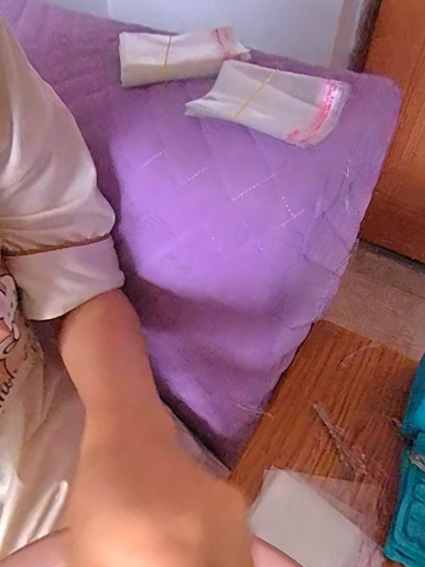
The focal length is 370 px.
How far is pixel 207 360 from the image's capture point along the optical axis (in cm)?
35.4

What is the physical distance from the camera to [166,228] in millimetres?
300

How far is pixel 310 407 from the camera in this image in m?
0.371

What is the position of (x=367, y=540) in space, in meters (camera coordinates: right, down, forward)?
(0.124, 0.206, 0.299)

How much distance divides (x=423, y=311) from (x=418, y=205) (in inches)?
12.66

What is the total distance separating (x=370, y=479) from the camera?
1.066ft

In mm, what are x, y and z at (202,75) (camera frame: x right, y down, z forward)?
(-8, -171, 306)

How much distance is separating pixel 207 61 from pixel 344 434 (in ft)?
1.164

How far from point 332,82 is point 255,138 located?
0.062 meters

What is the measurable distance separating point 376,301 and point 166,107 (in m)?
1.037

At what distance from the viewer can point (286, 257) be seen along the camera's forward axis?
255 mm

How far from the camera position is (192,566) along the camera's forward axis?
109 millimetres

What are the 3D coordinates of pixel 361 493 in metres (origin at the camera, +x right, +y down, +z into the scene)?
(0.128, 0.180, 0.320)

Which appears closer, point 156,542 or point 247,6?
point 156,542

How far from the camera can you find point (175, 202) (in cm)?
28.4

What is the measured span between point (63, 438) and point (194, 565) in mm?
240

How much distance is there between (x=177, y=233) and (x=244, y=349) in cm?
11.7

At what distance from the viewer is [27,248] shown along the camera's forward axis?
259 millimetres

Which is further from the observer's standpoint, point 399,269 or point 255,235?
point 399,269

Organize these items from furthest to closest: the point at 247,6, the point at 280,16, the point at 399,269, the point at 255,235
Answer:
the point at 399,269
the point at 247,6
the point at 280,16
the point at 255,235

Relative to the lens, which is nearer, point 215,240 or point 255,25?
point 215,240

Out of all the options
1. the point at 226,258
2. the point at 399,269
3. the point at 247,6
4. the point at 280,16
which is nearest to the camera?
the point at 226,258

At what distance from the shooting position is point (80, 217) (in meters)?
0.281
